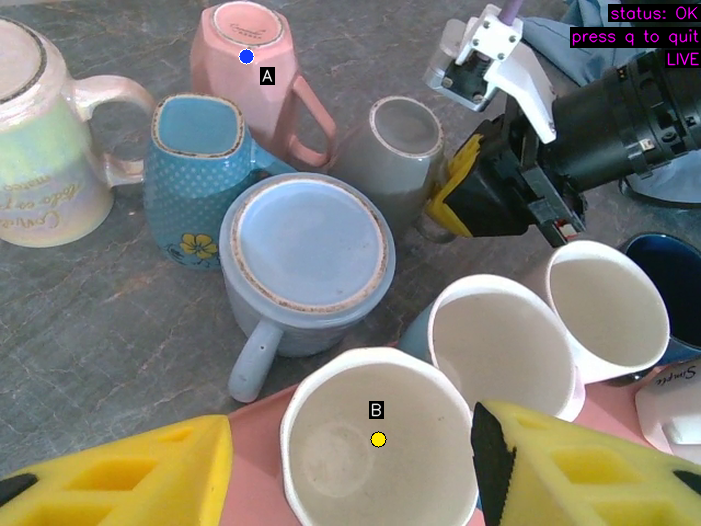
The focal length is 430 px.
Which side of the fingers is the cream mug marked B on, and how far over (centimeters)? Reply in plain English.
Something like 1.7cm to the right.
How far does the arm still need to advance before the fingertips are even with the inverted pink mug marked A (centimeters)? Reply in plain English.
Looks like 22.7cm.
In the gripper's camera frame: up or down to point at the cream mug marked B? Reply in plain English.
It has to go down to point at the cream mug marked B.
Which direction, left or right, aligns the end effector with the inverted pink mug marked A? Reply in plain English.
Left.
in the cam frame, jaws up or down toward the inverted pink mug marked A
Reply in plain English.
Up in the wrist-cam view.
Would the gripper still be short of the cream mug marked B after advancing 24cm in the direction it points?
No
